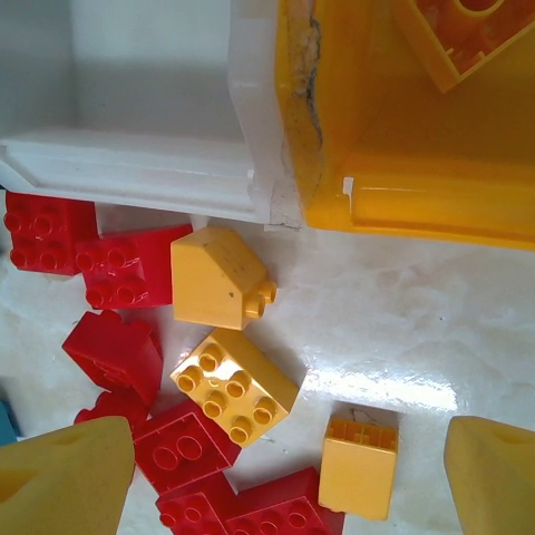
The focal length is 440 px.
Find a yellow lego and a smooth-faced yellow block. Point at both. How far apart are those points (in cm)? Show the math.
Yellow lego: pixel (227, 378), depth ≈ 18.8 cm
Smooth-faced yellow block: pixel (359, 461), depth ≈ 18.8 cm
Gap across the image ≈ 6.7 cm
Depth gap = 18.8 − 18.8 = 0.0 cm
Straight-line distance = √(gap across the image² + depth gap²) = √(6.7² + 0.0²) = 6.7 cm
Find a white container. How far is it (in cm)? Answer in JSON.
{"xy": [138, 103], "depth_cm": 18.0}
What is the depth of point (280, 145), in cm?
10.7
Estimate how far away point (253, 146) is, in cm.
11.1
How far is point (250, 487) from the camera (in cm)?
22.8
